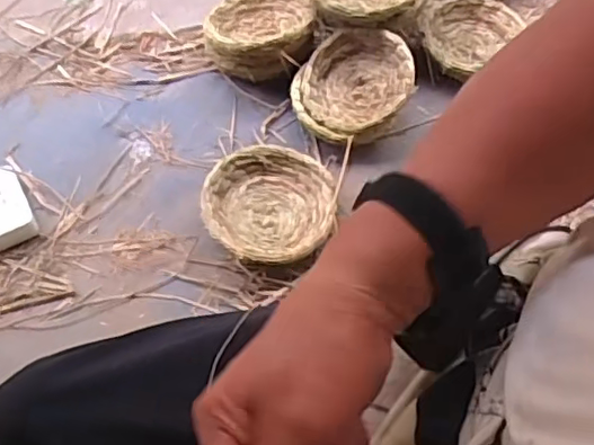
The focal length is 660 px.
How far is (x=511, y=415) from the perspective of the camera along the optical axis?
317 millimetres

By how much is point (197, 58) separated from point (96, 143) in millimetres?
243

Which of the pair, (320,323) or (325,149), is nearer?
(320,323)

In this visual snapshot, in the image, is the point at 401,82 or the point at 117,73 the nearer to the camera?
the point at 401,82

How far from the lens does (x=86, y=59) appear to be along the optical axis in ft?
3.86

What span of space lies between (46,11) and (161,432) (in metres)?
1.05

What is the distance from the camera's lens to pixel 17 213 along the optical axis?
3.214 feet

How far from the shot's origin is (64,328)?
91.9 cm

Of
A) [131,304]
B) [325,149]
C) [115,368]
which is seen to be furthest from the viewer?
[325,149]

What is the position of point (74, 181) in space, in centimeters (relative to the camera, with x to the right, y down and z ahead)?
(-36.4, -6.6, 106.7)

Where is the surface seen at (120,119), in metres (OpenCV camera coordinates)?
(-0.300, -0.174, 1.106)

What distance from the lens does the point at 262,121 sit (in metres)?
1.09

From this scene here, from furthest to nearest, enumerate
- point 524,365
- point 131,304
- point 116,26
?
point 116,26
point 131,304
point 524,365

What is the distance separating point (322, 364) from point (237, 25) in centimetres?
95.8

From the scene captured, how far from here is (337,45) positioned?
106.9cm

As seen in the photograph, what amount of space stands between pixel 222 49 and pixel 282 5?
0.17 metres

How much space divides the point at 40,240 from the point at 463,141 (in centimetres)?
79.0

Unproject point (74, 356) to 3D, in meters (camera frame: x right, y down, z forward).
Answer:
(-0.157, 0.095, 0.464)

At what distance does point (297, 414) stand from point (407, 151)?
0.83 meters

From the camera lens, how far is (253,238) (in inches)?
37.73

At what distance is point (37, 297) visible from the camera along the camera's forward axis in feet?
3.07

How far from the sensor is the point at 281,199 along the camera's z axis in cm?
100.4

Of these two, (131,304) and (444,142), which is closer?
(444,142)
